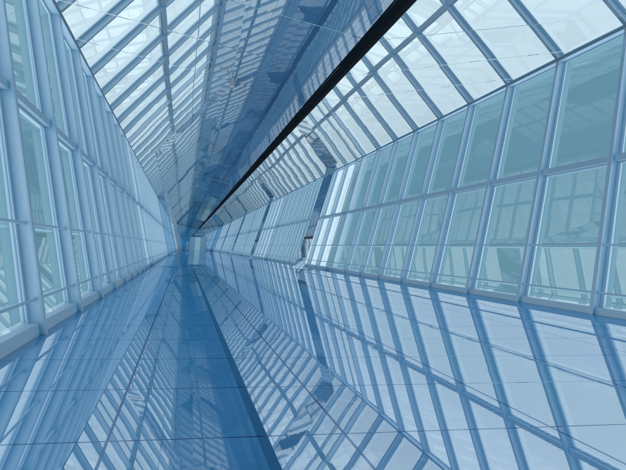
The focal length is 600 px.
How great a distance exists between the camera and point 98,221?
11.6m

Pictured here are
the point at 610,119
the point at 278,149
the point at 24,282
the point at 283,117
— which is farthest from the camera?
the point at 610,119

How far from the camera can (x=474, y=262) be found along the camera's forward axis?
13087mm

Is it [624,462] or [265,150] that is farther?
[265,150]

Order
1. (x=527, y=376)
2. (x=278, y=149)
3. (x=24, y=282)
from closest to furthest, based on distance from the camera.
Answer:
(x=527, y=376) → (x=24, y=282) → (x=278, y=149)

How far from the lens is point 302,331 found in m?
6.49

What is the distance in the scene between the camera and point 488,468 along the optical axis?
8.69 ft

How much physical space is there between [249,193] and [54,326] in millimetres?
30402

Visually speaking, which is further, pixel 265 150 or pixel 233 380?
pixel 265 150

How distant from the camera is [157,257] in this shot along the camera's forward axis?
943 inches

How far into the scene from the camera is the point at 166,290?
11.5 meters

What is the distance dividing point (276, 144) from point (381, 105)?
5.23 m

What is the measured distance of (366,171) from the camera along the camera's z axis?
137 ft

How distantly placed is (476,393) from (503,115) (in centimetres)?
1059

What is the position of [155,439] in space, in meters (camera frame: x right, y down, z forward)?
(-0.66, 0.81, 2.89)

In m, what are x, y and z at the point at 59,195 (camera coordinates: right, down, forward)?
(-3.17, -0.48, 7.69)

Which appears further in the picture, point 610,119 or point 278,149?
point 610,119

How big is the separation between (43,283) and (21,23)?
15136 mm

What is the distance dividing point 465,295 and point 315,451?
33.1 ft

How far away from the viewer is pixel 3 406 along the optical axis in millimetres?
3353

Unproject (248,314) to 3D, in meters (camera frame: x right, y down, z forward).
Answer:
(-0.78, 0.90, 7.85)

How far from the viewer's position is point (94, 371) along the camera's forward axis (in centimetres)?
424

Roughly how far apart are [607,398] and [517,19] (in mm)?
5740
